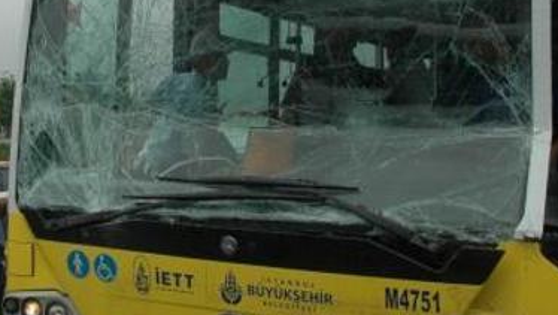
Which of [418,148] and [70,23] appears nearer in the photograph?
[418,148]

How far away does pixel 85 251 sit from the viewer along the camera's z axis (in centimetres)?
458

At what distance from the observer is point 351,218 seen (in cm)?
394

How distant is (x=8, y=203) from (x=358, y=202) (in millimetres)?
1950

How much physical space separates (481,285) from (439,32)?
992 mm

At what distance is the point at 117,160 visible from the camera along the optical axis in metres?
4.57

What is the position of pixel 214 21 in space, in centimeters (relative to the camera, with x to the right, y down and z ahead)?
(-28, -58, 454)

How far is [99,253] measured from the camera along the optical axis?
454 cm

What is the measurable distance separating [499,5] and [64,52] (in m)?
2.00

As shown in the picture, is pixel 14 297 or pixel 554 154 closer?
pixel 554 154

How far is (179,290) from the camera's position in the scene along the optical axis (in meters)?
4.39

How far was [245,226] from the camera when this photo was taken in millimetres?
4153

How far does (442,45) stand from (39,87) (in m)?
1.92

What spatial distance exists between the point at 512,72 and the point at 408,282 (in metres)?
0.87

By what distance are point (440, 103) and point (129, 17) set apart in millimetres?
1489

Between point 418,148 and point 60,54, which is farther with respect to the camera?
point 60,54

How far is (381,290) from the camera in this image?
3.94 metres

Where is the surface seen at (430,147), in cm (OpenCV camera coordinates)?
(57, -4, 403)

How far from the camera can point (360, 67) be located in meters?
4.20

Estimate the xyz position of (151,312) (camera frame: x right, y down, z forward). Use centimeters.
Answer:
(-54, 65, 449)

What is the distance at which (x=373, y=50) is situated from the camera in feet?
13.7
